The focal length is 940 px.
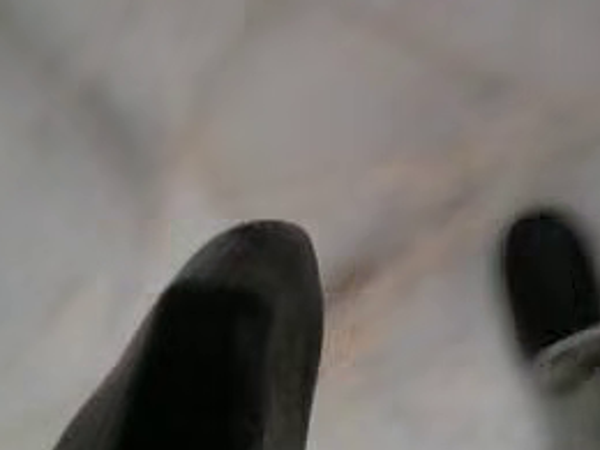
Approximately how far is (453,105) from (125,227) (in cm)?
26.8

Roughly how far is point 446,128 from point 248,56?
16.2 centimetres

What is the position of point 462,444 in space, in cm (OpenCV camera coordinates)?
(11.3, 15.1, 64.7)

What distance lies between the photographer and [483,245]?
631 mm

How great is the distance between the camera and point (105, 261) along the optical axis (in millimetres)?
737

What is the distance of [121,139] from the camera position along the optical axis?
0.738m

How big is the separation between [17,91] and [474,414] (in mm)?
442

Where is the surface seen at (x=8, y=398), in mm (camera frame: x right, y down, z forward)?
(-229, 136, 778)

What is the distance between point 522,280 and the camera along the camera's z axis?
2.028 feet

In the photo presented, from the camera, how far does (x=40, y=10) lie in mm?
774

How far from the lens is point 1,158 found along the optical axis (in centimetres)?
78.1

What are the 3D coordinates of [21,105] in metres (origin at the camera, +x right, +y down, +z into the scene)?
(-0.222, -0.097, 0.777)

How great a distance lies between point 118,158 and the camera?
2.419 ft

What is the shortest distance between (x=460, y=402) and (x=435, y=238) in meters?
0.115

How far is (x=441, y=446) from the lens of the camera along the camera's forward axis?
0.652 metres

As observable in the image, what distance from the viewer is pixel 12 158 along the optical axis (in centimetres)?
77.8
